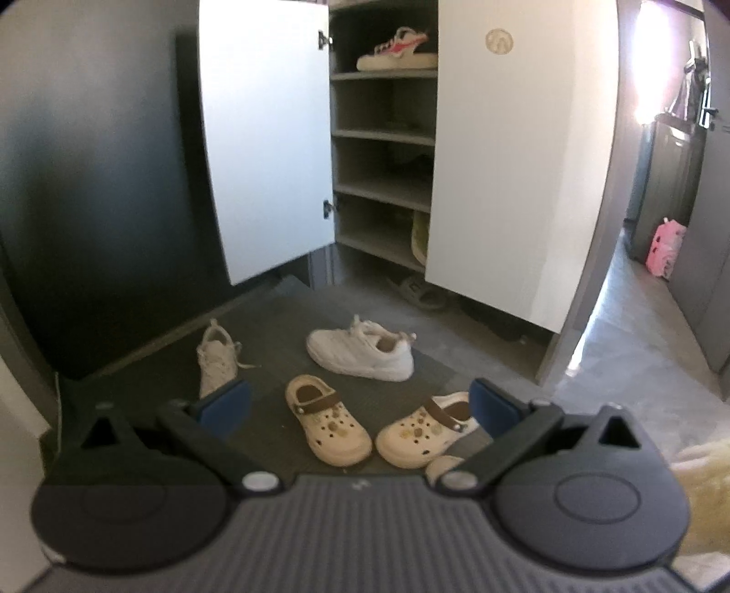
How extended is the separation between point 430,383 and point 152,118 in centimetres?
104.3

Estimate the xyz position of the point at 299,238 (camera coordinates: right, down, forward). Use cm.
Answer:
(-19.0, -20.0, 102.2)

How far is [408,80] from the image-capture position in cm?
97.3

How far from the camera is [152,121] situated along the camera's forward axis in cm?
70.2

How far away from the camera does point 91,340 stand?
77.7 cm

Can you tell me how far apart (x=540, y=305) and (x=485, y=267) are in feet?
0.539

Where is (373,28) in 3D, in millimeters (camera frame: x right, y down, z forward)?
(39, -893, 835)

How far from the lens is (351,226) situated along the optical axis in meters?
1.154

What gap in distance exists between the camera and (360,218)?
46.17 inches

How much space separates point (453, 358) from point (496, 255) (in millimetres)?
322

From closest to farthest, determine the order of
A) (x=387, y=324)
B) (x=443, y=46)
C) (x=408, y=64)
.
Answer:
(x=443, y=46) < (x=408, y=64) < (x=387, y=324)

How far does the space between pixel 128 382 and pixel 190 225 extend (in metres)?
0.508

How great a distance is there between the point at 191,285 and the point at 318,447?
686mm

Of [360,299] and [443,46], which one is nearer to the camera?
[443,46]

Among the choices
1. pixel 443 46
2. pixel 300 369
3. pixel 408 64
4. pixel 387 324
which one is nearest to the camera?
pixel 443 46

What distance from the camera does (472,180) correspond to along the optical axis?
69.7cm

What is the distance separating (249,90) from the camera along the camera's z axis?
27.20 inches

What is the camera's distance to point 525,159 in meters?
0.596

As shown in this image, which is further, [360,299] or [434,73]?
[360,299]

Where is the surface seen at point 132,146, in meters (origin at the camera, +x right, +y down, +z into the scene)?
(-0.622, -0.427, 0.690)

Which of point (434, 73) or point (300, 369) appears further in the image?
point (300, 369)

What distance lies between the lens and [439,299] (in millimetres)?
1118

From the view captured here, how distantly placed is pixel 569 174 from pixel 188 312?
113.5 cm
